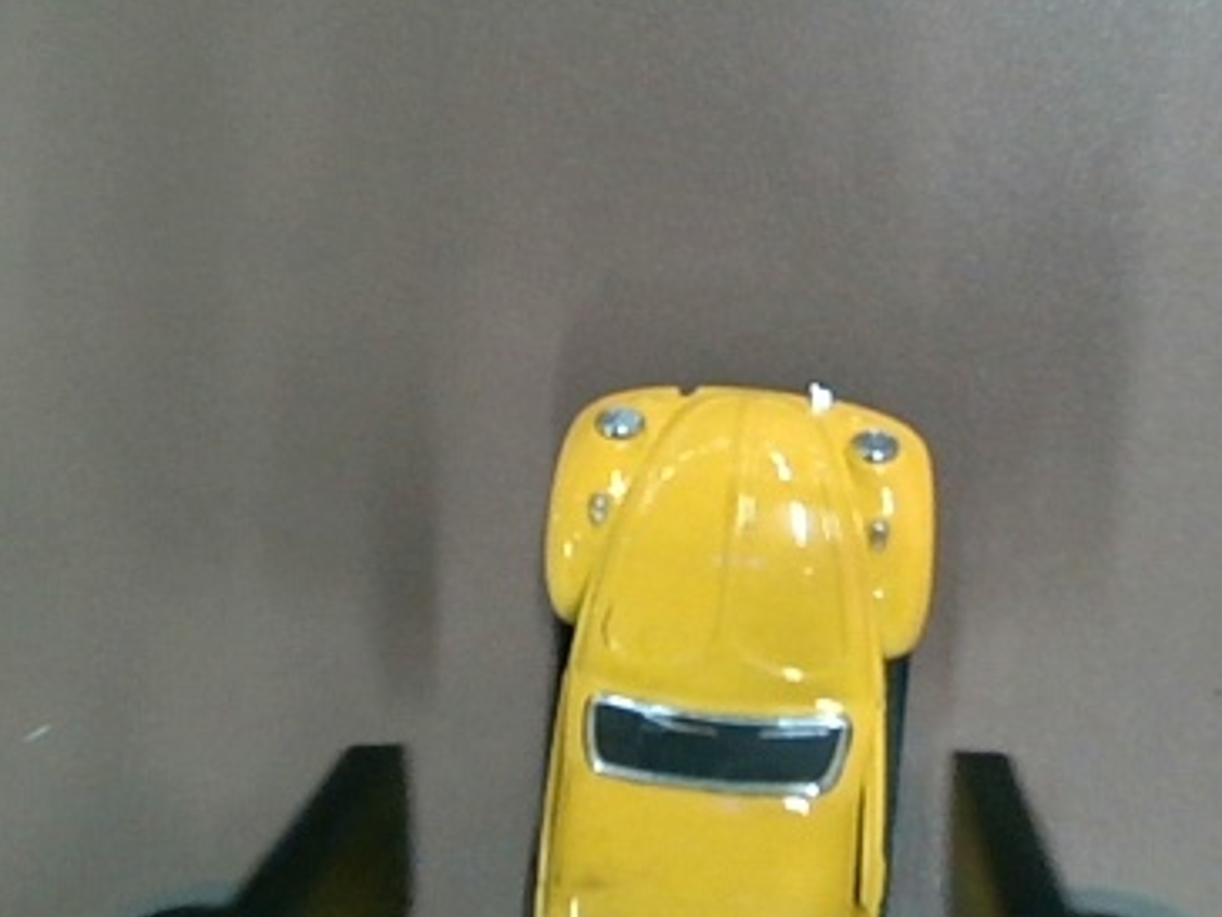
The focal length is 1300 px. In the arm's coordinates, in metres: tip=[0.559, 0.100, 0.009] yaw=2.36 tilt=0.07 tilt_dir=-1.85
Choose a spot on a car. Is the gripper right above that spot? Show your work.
Car: at (716, 797)
Where the gripper would land: (688, 807)
Offset right in the image ≈ 0.005 m
Offset up in the image ≈ 0.009 m
Image right, in the arm's axes = (cos(yaw), sin(yaw)) = (cos(2.36), sin(2.36)) = (-0.710, 0.704)
Image up, in the arm's axes = (-sin(yaw), cos(yaw)) = (-0.704, -0.710)
Move = offset right × image right + offset up × image up = 0.005 × (-0.710, 0.704) + 0.009 × (-0.704, -0.710) = (-0.010, -0.003) m
Target = tip + move = (0.559, 0.100) + (-0.010, -0.003) = (0.549, 0.097) m
Distance to move = √((-0.010)² + (-0.003)²) = 0.010 m
Lined up (within 0.02 m)? 0.010 < 0.02, so yes
